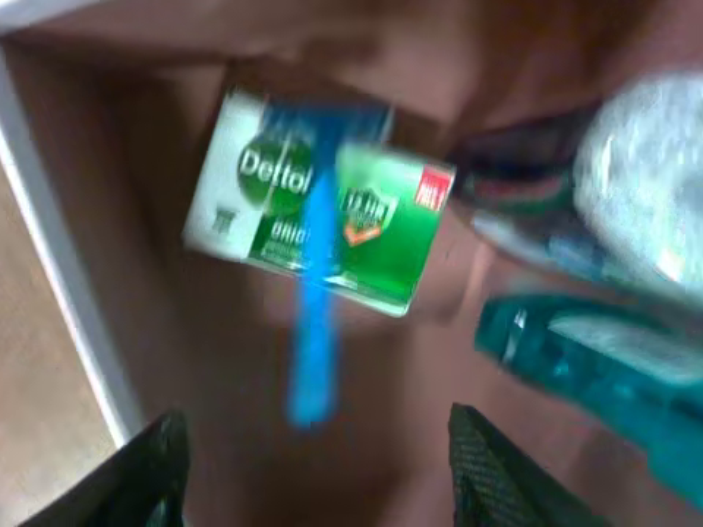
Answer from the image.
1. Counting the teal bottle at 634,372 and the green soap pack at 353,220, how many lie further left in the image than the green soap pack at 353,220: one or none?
None
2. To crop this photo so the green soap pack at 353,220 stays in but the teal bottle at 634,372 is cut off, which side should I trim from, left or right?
Right
